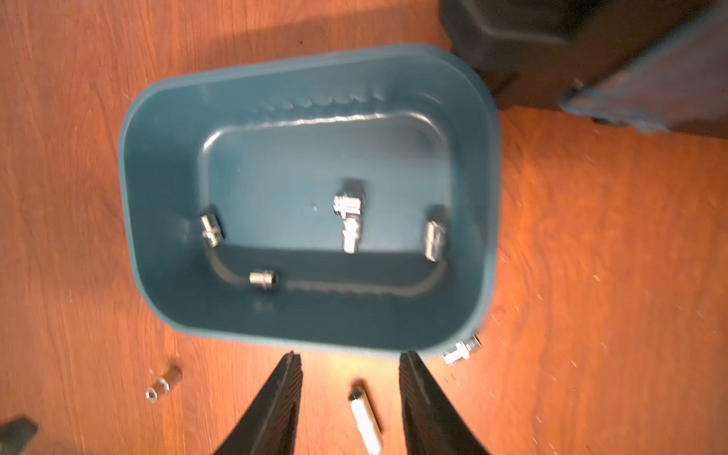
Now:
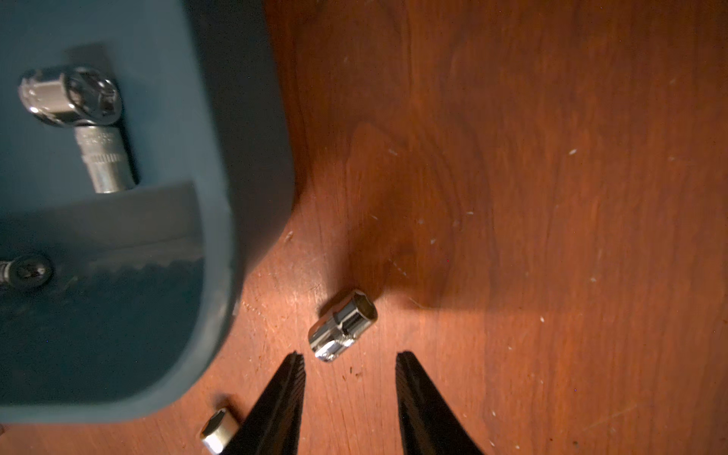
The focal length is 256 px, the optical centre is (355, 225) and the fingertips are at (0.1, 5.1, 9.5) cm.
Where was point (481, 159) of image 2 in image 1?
[549, 272]
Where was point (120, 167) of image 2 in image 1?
[357, 239]
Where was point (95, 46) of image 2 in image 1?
[360, 180]
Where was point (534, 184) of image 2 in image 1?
[575, 289]
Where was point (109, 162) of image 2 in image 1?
[355, 236]
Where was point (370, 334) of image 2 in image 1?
[471, 357]
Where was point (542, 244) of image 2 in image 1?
[577, 321]
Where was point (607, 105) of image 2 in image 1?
[615, 261]
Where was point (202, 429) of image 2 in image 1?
[346, 396]
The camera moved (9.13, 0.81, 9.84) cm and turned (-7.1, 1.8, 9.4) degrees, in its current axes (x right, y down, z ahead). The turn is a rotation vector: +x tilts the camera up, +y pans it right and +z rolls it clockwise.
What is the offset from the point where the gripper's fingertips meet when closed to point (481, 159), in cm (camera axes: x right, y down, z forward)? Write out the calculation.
Match in image 1: (549, 272)
Lens distortion: small
With the camera's turn undone = (549, 272) rotated by (7.1, -1.8, -9.4) degrees = (538, 209)
Parallax in x = 538 - 481 = 57 px
Pixels from centre = 538 - 355 = 183 px
Depth = (focal length * move right - pixels from centre * move ahead) / parallax = (256 * 9.13 - 183 * 9.84) / 57 = (2337.28 - 1800.72) / 57 = 536.56 / 57 = 9.4 cm
Right of the camera = (x - centre x) * depth / focal length = (481 - 355) * 9.4 / 256 = 4.6 cm
Down from the camera = (y - centre y) * depth / focal length = (159 - 225) * 9.4 / 256 = -2.4 cm
Offset = (right, down, depth) - fingertips = (4.6, -2.4, 9.4) - (0.1, 5.1, 9.5) = (4.5, -7.5, -0.1) cm
Between the fingers? no
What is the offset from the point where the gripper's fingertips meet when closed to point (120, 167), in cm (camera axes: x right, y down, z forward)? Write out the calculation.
Match in image 1: (357, 239)
Lens distortion: small
With the camera's turn undone = (357, 239) rotated by (7.1, -1.8, -9.4) degrees = (349, 208)
Parallax in x = 349 - 120 = 229 px
Pixels from centre = 349 - 355 = -6 px
Depth = (focal length * move right - pixels from centre * move ahead) / parallax = (256 * 9.13 - (-6) * 9.84) / 229 = (2337.28 - (-59.04)) / 229 = 2396.32 / 229 = 10.5 cm
Right of the camera ~ -9.7 cm
Down from the camera ~ -2.2 cm
Offset = (right, down, depth) - fingertips = (-9.7, -2.2, 10.5) - (0.1, 5.1, 9.5) = (-9.8, -7.3, 1.0) cm
Between the fingers? no
